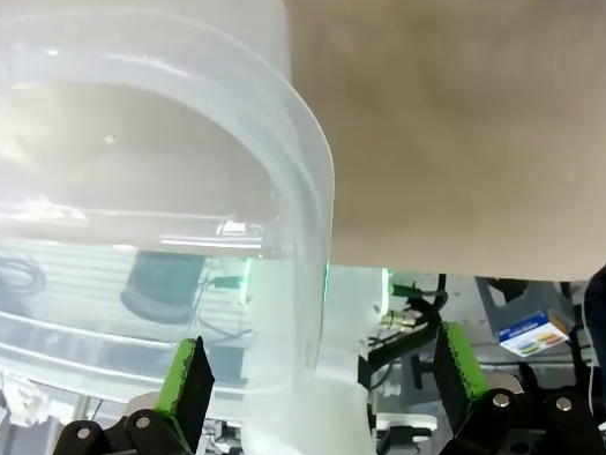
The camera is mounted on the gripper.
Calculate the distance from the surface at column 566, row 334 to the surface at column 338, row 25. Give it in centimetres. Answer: Looks like 146.3 centimetres.
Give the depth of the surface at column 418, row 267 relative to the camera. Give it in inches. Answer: 10.0 inches from the camera.
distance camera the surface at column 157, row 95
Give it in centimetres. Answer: The depth is 17.2 centimetres.
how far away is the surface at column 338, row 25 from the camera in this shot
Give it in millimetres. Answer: I'd estimate 142 millimetres.
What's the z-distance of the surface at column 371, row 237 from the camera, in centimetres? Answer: Around 23.6 centimetres.
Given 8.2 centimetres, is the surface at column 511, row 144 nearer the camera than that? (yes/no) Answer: No.
